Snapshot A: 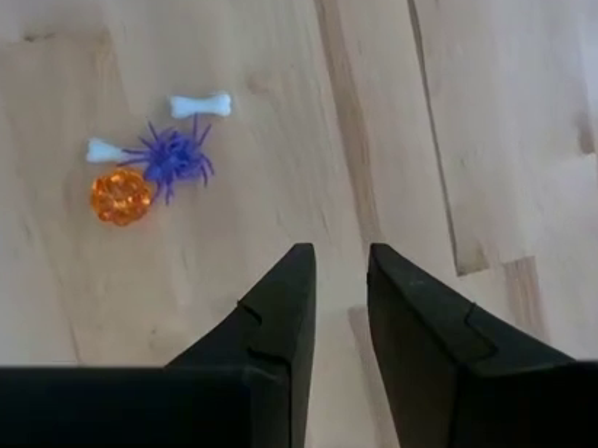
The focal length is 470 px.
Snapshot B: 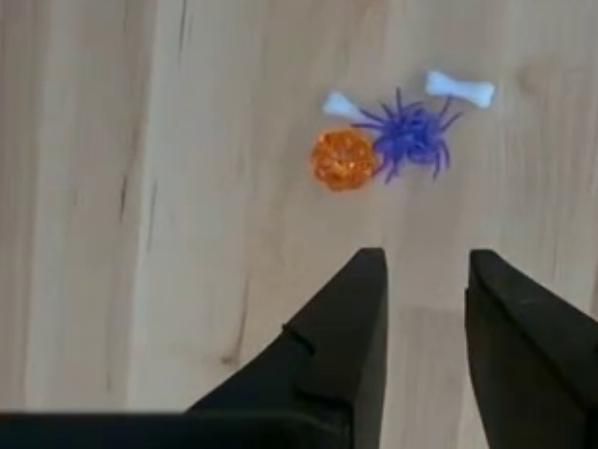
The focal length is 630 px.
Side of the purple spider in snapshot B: right.
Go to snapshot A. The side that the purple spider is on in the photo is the left.
